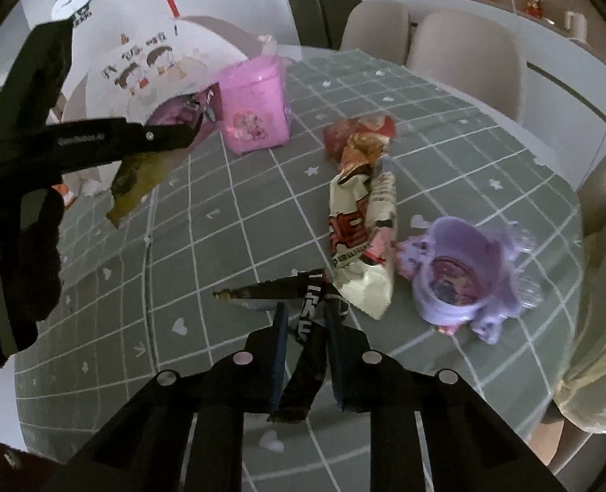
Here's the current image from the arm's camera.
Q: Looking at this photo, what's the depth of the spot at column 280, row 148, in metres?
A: Around 0.261 metres.
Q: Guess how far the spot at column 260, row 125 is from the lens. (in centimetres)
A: 24.2 centimetres.
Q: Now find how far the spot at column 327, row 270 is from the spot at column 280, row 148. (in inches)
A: 6.2 inches
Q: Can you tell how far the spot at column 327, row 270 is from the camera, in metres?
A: Approximately 0.173 metres.
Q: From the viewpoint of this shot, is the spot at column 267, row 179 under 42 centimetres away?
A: yes
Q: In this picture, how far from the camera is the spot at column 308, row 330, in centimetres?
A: 11.6 centimetres or so.
